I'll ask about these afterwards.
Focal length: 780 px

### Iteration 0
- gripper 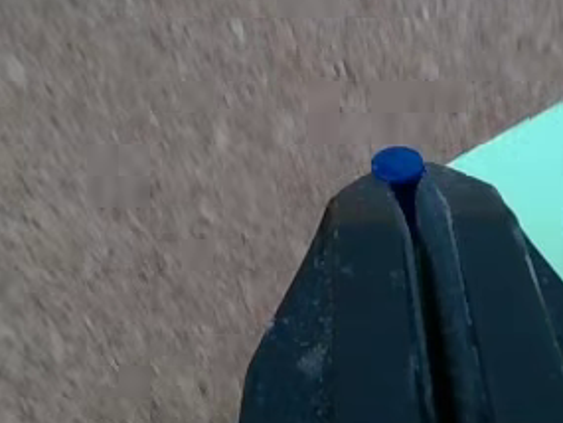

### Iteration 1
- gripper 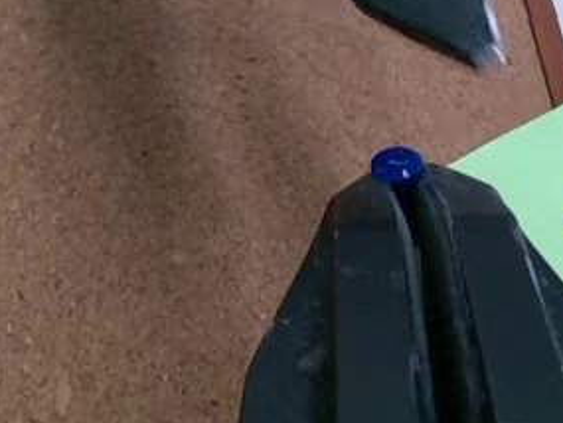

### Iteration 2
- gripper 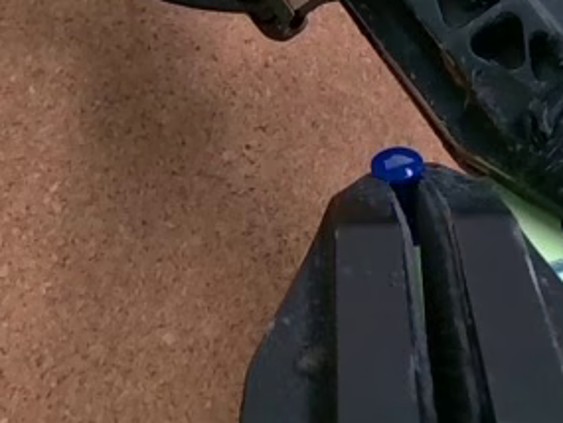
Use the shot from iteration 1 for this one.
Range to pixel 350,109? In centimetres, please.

roughly 26.7 cm

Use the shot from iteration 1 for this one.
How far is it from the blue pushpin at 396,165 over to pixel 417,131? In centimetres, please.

roughly 17.8 cm

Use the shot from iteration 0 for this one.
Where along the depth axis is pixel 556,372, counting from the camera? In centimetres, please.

roughly 6.3 cm

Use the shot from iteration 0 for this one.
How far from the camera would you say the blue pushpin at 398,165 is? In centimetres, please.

roughly 10.3 cm

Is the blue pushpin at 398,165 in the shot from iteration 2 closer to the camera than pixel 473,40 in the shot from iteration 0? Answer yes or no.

yes

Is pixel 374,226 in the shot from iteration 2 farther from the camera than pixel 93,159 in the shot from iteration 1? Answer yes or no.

no

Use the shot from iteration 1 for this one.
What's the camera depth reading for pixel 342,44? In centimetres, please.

roughly 28.0 cm

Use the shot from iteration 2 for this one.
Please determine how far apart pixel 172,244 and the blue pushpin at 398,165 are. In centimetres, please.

roughly 12.9 cm

